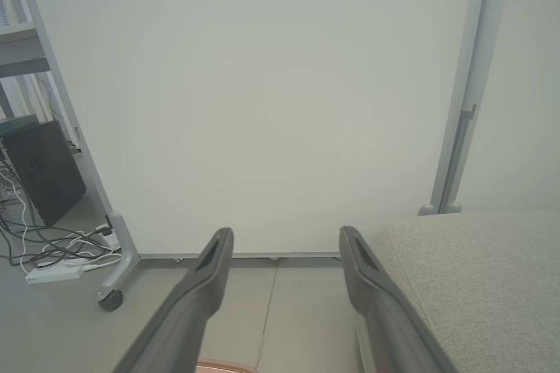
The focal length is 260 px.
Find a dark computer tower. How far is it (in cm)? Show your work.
Position in the image: (32, 148)
Edges: (8, 133), (48, 225)
Apparent span = sqrt((48 - 8)^2 + (225 - 133)^2) = 100 px
Real span ≈ 45.8 cm
Distance from the camera = focal length * real span / apparent span = 260 * 45.8 / 100 = 119.1 cm
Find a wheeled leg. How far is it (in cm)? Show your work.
Position in the image: (108, 296)
Edges: (111, 310), (126, 226)
Apparent span = sqrt((126 - 111)^2 + (310 - 226)^2) = 85 px
Real span ≈ 26.2 cm
Distance from the camera = focal length * real span / apparent span = 260 * 26.2 / 85 = 80.1 cm
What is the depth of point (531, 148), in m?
0.655
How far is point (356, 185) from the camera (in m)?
0.735
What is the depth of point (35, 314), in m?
0.788
